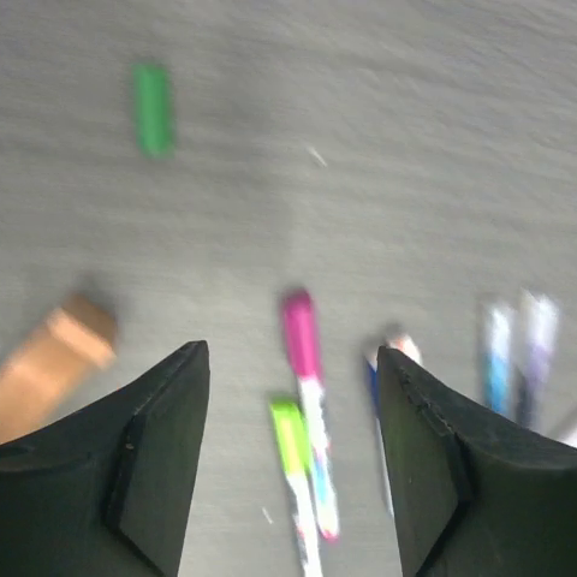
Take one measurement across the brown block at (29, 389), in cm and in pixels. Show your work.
Actual span ~ 2.7 cm
Edge pixels: (4, 364), (51, 411)
Span in the image = sqrt((51 - 4)**2 + (411 - 364)**2) = 66 px
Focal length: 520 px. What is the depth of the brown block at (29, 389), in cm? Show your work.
Distance = focal length * actual span / span in the image = 520 * 2.7 / 66 = 21.3 cm
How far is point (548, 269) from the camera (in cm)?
26.6
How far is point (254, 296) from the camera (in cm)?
23.3
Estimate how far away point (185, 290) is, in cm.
22.5
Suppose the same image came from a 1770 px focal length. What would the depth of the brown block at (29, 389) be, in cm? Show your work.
Distance = focal length * actual span / span in the image = 1770 * 2.7 / 66 = 72.4 cm
